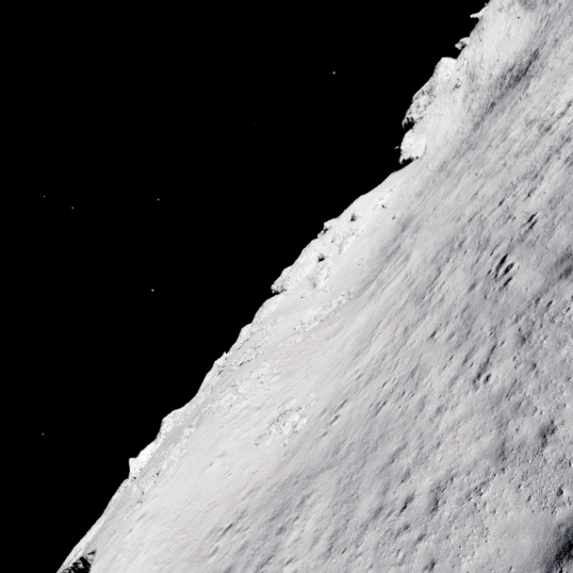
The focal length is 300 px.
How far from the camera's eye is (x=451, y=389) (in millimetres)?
10906

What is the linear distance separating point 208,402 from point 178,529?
17.5 metres

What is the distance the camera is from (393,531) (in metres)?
8.26

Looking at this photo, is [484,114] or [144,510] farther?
[484,114]

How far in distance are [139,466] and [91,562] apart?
16045 mm

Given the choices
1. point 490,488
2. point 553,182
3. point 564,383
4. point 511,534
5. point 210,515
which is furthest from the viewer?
point 210,515

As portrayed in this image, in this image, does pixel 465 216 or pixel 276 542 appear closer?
pixel 276 542

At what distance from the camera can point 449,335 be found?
45.4 ft

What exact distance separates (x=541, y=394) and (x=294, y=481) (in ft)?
38.5

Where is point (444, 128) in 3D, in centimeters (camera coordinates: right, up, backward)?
(4167, 4162, -8048)

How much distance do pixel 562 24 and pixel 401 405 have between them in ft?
212

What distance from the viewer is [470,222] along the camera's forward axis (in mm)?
22955

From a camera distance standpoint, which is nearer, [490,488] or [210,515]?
[490,488]

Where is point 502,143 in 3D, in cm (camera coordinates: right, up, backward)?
(2484, 1638, -3506)

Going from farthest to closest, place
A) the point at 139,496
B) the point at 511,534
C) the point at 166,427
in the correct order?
1. the point at 166,427
2. the point at 139,496
3. the point at 511,534

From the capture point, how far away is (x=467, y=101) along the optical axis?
7556 cm

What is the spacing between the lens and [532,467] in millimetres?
6608

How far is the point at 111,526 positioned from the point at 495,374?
35.4 meters

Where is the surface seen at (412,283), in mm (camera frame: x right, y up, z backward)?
(10014, 256, -24081)

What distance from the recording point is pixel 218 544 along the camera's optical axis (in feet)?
50.1

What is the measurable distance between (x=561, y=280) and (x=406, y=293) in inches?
519

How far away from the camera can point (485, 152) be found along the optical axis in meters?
38.4

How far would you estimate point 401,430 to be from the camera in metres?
11.5
